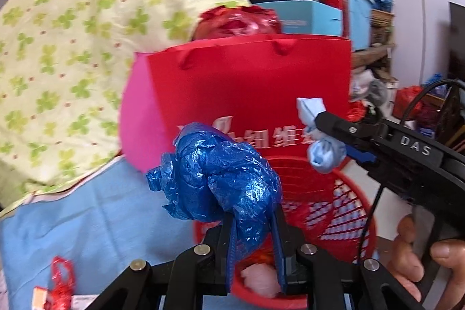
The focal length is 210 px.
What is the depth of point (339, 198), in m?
0.313
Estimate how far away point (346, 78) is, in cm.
27.6
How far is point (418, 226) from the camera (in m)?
0.111
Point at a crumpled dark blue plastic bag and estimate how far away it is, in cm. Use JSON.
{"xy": [214, 178], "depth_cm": 11.4}
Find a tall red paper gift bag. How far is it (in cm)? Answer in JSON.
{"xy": [251, 93], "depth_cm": 28.2}
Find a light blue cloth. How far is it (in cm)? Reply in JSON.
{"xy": [92, 229], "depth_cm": 39.5}
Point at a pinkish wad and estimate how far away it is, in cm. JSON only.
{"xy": [261, 280], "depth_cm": 26.0}
